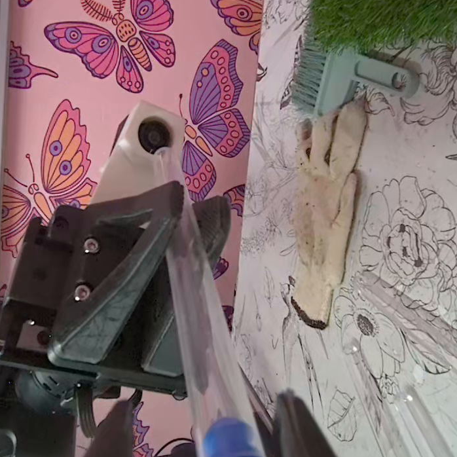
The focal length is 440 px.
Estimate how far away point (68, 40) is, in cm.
69.6
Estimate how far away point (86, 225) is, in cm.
20.7
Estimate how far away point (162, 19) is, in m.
0.727
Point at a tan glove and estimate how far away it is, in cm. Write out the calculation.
Location: (329, 204)
Edges: (305, 322), (336, 110)
Size in pixels = √((336 - 305)² + (322 - 110)²) = 214 px
Physical size ≈ 20.8 cm
Depth = focal length × physical size / size in pixels = 440 × 20.8 / 214 = 42.8 cm
